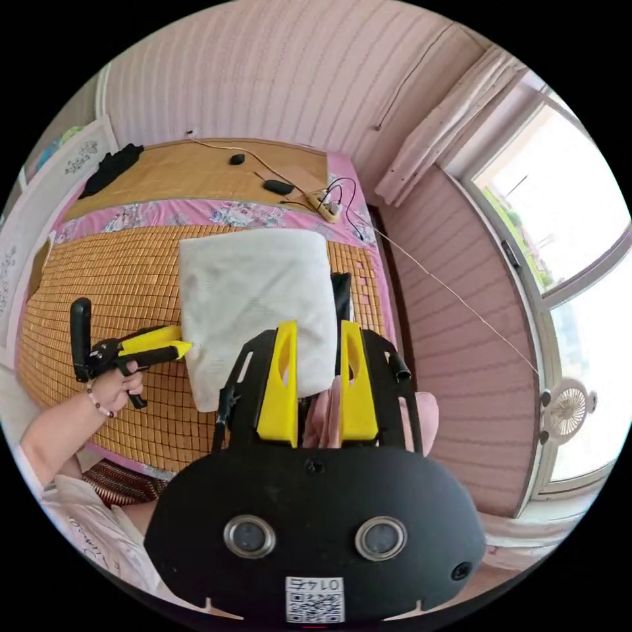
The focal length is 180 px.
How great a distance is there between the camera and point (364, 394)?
0.07m

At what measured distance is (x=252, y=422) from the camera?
6.1 cm

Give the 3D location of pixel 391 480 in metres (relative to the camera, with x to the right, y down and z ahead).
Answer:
(0.021, 0.045, 0.039)

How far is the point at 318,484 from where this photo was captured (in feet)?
0.13

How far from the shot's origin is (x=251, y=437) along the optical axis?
56mm

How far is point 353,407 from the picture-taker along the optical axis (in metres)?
0.07

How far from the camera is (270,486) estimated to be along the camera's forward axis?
0.126 ft

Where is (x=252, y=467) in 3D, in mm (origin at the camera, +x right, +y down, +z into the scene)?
(-19, 42, 43)

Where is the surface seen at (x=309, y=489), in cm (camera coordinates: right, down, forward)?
(-0.2, 4.5, 3.8)

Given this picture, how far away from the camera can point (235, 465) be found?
4.3 centimetres

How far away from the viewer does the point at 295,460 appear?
4.5 centimetres

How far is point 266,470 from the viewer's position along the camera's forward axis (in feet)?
0.14
